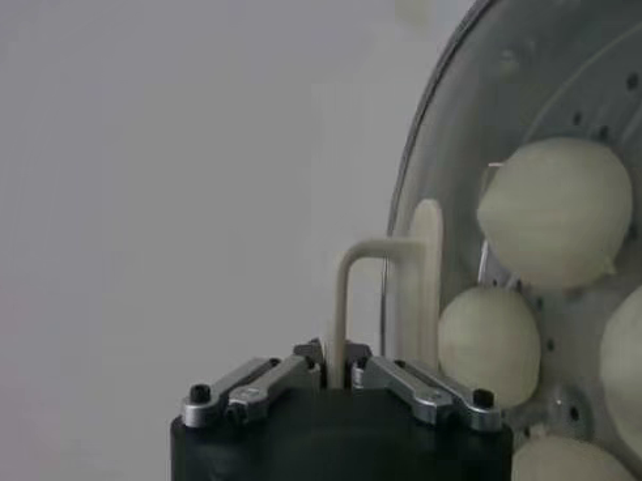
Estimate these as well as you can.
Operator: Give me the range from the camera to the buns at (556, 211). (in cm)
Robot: Somewhere near 20.1 cm.
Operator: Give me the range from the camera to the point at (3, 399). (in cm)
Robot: Around 49.7 cm.
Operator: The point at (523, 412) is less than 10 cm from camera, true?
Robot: No
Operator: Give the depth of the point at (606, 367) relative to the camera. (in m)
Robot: It's 0.149 m away.
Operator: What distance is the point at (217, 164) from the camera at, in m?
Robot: Its depth is about 0.524 m.
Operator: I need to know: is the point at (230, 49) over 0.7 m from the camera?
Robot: No
